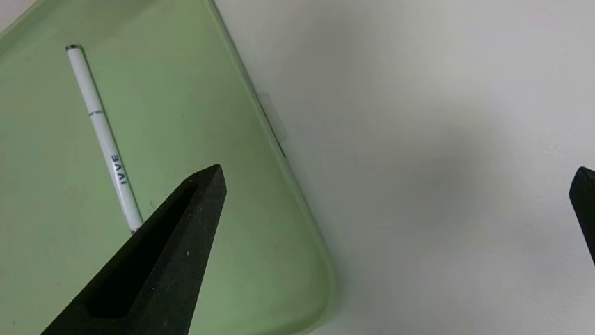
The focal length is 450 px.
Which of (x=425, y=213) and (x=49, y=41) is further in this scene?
(x=49, y=41)

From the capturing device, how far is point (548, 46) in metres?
0.209

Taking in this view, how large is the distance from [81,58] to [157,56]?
0.058m

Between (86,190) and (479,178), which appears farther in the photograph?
(86,190)

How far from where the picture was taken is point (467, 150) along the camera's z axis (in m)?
0.228

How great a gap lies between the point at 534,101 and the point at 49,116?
32.3 cm

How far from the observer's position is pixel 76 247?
35.2 cm

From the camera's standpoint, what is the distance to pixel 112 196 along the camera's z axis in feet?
1.090

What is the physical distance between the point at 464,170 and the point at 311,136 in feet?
0.293

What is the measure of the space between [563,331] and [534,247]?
0.046 m

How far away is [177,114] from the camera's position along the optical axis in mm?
303

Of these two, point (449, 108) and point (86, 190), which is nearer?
point (449, 108)

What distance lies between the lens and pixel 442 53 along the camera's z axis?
0.758 ft

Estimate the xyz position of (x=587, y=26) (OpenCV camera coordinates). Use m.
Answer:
(0.136, -0.067, 0.201)

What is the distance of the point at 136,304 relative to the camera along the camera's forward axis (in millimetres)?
75

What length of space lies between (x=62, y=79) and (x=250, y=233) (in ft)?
0.582

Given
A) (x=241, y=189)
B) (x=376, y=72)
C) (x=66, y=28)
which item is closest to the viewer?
(x=376, y=72)

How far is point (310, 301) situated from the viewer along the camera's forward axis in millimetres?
272

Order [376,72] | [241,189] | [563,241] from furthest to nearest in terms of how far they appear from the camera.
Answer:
[241,189], [376,72], [563,241]

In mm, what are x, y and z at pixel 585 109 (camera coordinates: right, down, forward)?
(138, -28, 203)

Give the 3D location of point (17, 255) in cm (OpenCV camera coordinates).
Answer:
(-21.8, 7.0, 38.0)

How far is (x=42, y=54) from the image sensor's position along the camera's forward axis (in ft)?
1.144

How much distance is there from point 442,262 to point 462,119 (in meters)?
0.078
